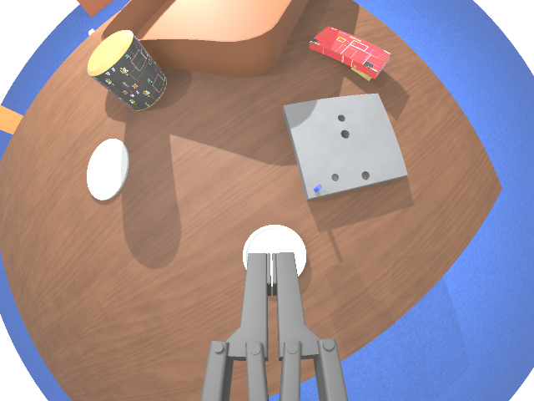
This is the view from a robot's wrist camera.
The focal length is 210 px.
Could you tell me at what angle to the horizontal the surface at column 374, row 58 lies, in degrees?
10
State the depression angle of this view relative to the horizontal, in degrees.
84
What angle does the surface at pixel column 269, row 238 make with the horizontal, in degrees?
1
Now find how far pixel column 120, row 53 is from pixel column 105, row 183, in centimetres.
18.5
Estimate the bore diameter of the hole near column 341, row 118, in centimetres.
0.9
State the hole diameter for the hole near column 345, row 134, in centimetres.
1.1
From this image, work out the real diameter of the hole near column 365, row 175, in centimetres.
1.0
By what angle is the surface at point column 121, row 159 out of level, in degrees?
0
